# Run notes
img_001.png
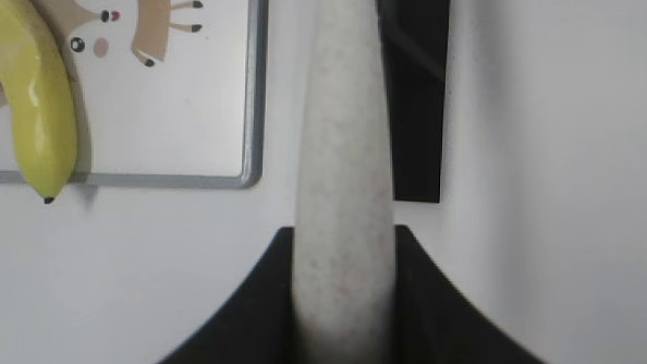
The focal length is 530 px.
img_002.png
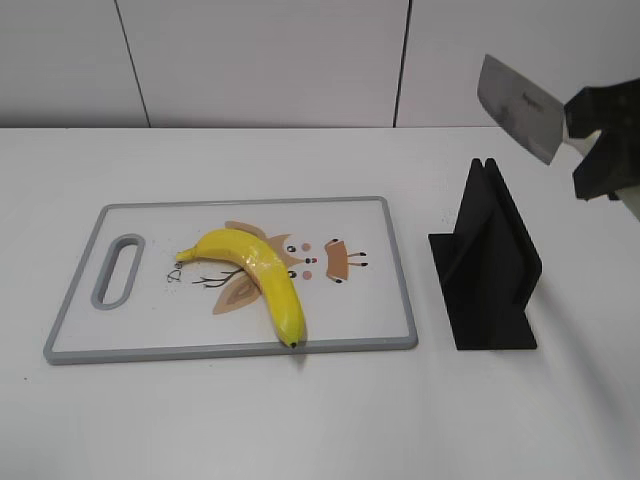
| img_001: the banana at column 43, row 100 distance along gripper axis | 224 mm |
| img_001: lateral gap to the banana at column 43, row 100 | 183 mm left |
